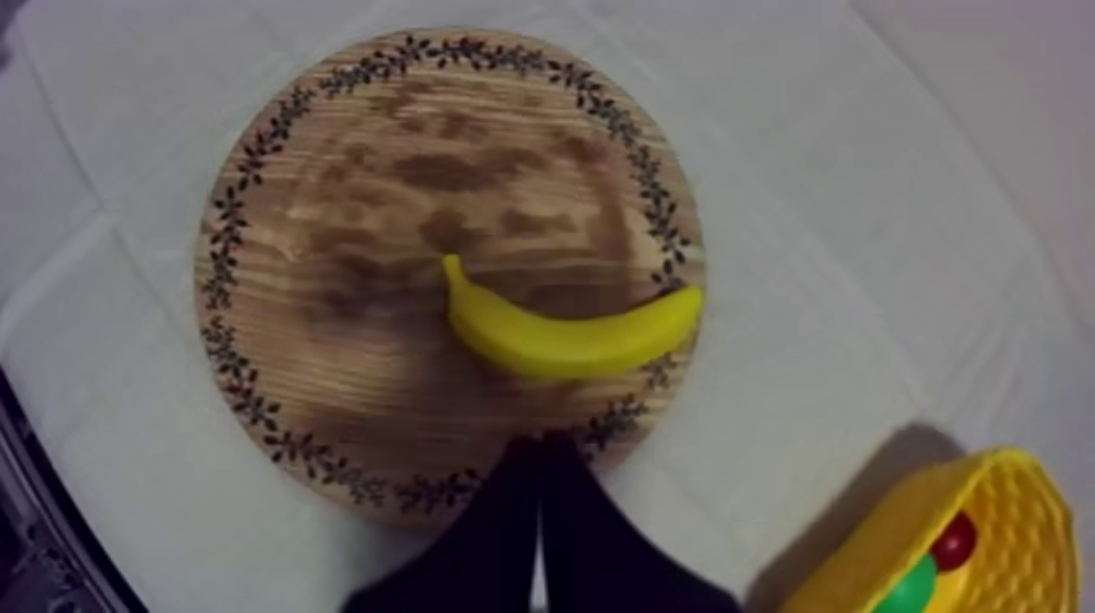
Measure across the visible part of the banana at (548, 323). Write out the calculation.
Real size ≈ 12.5 cm
Edges: (450, 311), (683, 340)
Size in the image = √((683 − 450)² + (340 − 311)²) = 235 px
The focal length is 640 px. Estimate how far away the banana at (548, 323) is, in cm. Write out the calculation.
Distance from the camera = focal length × real size / size in the image = 640 × 12.5 / 235 = 34.0 cm
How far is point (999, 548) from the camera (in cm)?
35.1
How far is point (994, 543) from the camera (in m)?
0.355
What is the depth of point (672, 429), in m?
0.363
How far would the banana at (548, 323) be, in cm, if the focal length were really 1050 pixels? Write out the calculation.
Distance from the camera = focal length × real size / size in the image = 1050 × 12.5 / 235 = 55.9 cm
